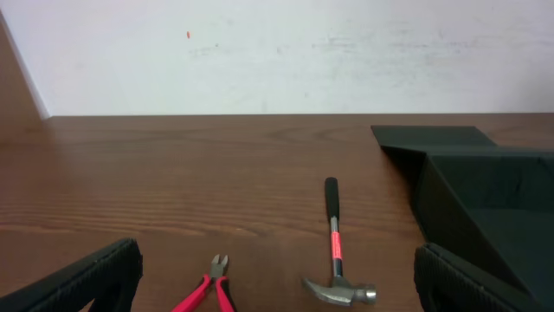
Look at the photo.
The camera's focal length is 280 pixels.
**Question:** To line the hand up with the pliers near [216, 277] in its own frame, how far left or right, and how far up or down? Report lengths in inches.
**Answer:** Move 2.3 inches to the left and 5.8 inches down.

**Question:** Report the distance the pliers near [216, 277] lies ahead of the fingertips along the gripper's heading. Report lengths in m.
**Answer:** The pliers near [216, 277]: 0.117 meters.

